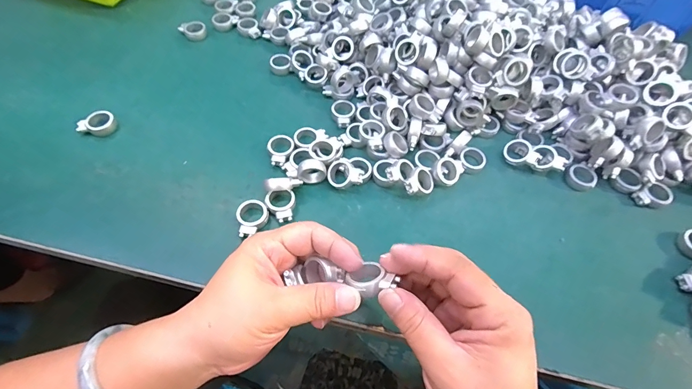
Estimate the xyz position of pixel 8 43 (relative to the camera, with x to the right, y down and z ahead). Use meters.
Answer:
(-0.389, -0.175, 0.405)

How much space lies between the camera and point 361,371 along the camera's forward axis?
32.42 inches

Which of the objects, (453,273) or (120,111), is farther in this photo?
(120,111)

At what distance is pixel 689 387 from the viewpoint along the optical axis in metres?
0.253

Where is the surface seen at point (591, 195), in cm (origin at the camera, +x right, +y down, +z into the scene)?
(23.5, 0.1, 33.7)

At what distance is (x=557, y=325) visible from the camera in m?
0.272

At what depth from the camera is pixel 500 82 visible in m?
0.344

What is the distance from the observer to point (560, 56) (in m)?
0.354

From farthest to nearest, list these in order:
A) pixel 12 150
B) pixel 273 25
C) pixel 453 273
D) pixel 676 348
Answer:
pixel 273 25 > pixel 12 150 > pixel 676 348 > pixel 453 273

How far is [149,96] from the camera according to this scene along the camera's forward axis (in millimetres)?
378

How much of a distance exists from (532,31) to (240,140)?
1.038 feet

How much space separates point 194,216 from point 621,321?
1.179 feet

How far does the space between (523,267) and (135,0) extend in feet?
1.872

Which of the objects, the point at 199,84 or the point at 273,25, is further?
the point at 273,25

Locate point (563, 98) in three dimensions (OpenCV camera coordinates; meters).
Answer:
(0.216, -0.095, 0.348)

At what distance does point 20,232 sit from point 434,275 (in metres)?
0.331

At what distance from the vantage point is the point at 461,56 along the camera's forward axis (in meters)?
0.358

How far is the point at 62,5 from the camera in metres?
0.466

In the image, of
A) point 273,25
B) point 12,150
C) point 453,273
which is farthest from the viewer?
point 273,25

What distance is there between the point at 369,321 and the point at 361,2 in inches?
13.59

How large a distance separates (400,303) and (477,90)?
0.238 metres

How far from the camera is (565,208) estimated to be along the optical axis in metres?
0.330

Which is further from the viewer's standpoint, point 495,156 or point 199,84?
point 199,84
